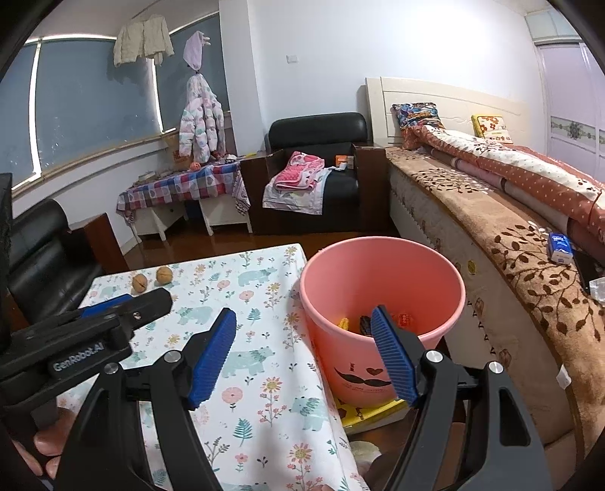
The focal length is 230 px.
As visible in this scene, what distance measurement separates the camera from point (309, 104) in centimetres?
173.1

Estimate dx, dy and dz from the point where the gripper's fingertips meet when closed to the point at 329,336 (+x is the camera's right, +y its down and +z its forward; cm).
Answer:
(2.7, 5.8, 11.0)

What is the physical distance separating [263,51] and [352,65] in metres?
0.79

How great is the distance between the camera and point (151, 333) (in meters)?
0.28

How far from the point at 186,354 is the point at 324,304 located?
0.30m

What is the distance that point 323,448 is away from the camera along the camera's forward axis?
0.454 ft

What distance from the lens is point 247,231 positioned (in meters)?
1.72

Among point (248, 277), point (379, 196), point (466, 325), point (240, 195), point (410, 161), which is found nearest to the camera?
point (248, 277)

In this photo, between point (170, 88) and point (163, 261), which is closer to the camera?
point (163, 261)

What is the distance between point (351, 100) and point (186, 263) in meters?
1.91

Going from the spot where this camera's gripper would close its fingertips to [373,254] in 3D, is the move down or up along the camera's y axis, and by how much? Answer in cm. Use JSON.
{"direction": "up", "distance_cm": 2.7}

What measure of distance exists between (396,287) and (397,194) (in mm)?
929

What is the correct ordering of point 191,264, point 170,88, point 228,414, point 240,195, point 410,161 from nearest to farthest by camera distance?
point 228,414
point 191,264
point 410,161
point 240,195
point 170,88

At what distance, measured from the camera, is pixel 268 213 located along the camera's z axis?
151.5cm

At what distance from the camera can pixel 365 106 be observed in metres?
1.68

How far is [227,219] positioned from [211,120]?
0.83 metres

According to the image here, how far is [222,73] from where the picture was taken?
162.6 cm

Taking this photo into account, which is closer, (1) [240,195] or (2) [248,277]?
(2) [248,277]

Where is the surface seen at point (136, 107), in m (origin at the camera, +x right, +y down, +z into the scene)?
(-1.693, -1.441, 1.570)

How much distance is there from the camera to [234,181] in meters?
1.46

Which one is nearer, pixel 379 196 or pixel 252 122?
pixel 379 196

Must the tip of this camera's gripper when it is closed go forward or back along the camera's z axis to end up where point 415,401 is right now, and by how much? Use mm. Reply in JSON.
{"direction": "back", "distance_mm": 71}

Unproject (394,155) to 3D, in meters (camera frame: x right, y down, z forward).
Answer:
(0.573, -0.595, 1.314)

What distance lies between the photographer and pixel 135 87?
57.58 inches

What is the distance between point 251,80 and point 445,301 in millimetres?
2098

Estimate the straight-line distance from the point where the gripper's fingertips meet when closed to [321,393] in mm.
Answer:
126

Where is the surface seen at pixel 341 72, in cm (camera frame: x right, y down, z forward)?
(31.9, -150.4, 154.6)
